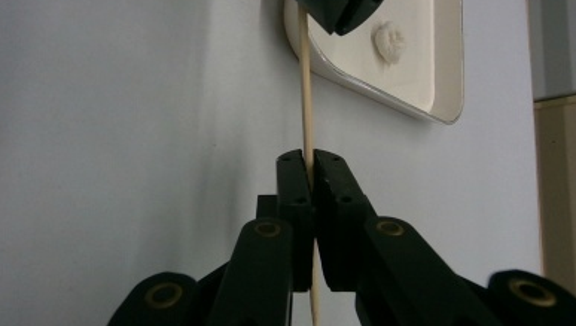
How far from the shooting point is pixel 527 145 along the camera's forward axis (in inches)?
14.34

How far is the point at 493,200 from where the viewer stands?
288mm

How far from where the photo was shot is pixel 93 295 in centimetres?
9.0

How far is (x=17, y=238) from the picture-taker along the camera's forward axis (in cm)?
8.1

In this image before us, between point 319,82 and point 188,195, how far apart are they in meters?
0.085

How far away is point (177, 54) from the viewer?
0.112 m

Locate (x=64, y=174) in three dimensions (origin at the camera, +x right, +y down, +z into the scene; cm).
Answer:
(-6.2, 0.3, 8.8)

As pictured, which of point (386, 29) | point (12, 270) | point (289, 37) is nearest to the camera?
point (12, 270)

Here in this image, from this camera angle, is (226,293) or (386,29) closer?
(226,293)

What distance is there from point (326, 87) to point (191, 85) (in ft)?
0.236

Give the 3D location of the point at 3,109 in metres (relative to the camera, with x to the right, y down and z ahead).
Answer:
(-0.073, -0.014, 0.081)

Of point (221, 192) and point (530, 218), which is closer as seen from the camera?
point (221, 192)

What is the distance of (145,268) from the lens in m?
0.100

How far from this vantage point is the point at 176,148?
0.359ft

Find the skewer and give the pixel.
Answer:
(304,90)

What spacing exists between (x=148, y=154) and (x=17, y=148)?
33 mm

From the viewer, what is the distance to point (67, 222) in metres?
0.088

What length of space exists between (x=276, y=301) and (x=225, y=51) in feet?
0.337
